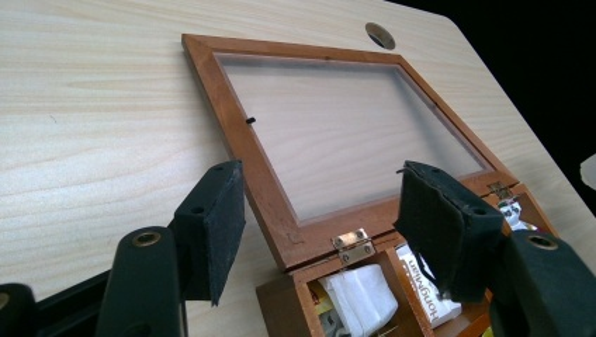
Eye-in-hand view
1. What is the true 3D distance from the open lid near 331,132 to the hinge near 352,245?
131 mm
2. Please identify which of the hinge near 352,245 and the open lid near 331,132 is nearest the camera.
the hinge
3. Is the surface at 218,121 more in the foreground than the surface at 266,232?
no
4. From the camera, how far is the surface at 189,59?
242 mm
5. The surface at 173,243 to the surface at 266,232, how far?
93 mm
